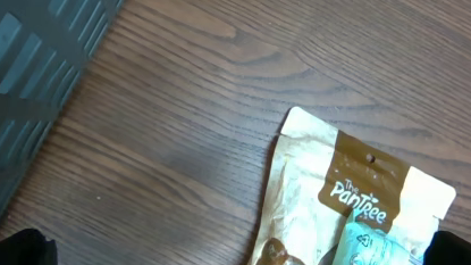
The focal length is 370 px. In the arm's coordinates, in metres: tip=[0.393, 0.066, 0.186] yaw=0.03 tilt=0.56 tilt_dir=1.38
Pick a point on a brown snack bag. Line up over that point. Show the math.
Brown snack bag: pixel (335, 177)
Where the gripper would land: (193, 186)
Error right in the image ~ 0.107 m
Error up in the image ~ 0.008 m
Image right, in the arm's axes = (cos(yaw), sin(yaw)) = (cos(0.03), sin(0.03)) = (1.000, 0.030)
Image up, in the arm's axes = (-sin(yaw), cos(yaw)) = (-0.030, 1.000)
Move = error right * image right + error up * image up = 0.107 * (1.000, 0.030) + 0.008 * (-0.030, 1.000) = (0.107, 0.011) m
Goal = tip + move = (0.393, 0.066) + (0.107, 0.011) = (0.500, 0.077) m
Distance to move = sqrt(0.107**2 + 0.011**2) = 0.108 m
Lined up before moving (within 0.02 m)? 0.108 >= 0.02, so no
